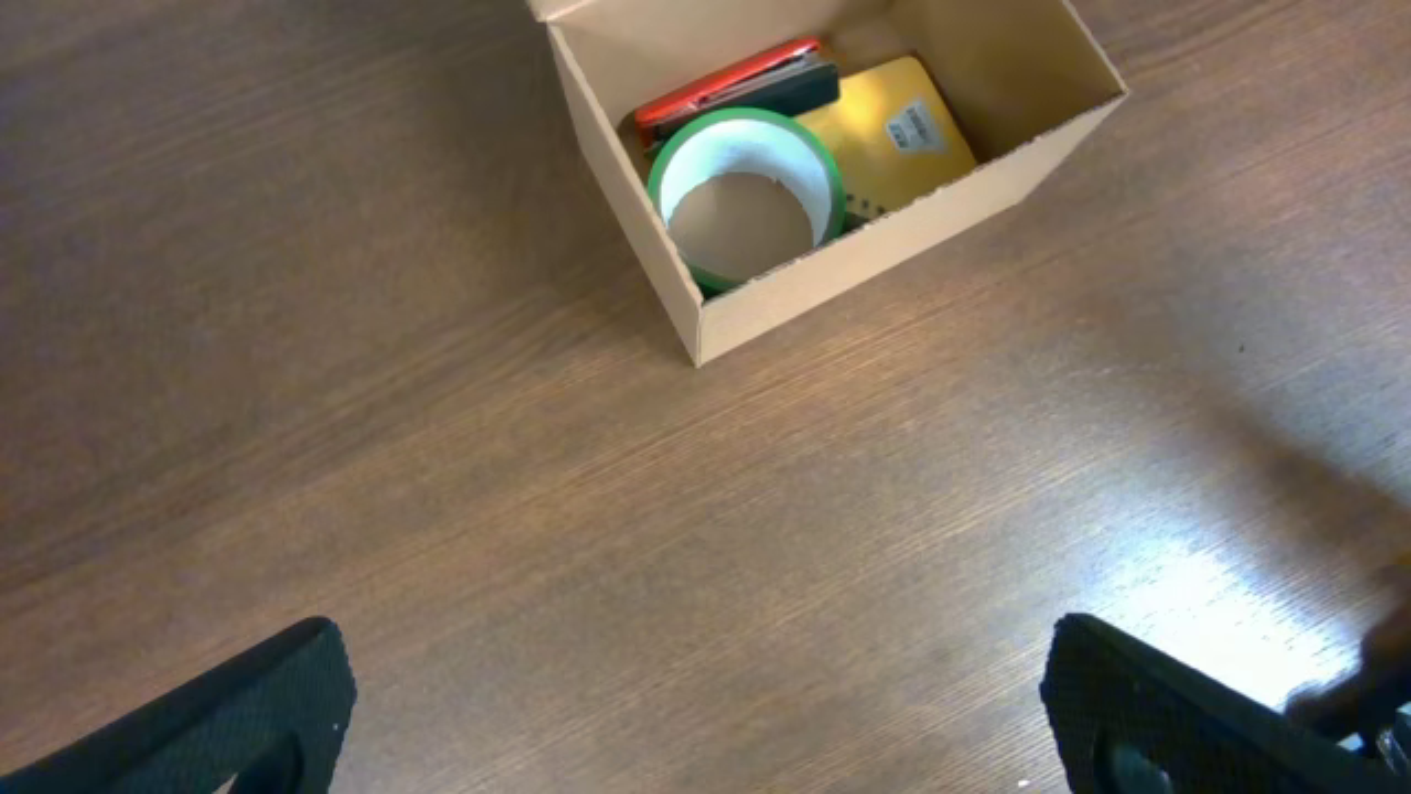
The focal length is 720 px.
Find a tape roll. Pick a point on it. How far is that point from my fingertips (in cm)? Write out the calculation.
Where the fingertips would meet: at (699, 652), depth ≈ 9.5 cm
Tape roll: at (741, 140), depth ≈ 34.3 cm
Forward = object depth - fingertip depth = 34.3 - 9.5 = 24.8 cm
Right of the fingertips ≈ 1.8 cm
Down from the fingertips ≈ -15.8 cm
Total distance = sqrt(forward^2 + right^2 + down^2) = sqrt(24.8^2 + 1.8^2 + (-15.8)^2) = 29.5 cm
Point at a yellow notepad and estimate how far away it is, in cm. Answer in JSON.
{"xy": [889, 133], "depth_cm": 36.0}
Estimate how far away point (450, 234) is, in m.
0.37
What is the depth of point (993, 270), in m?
0.37
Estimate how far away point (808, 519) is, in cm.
35.0
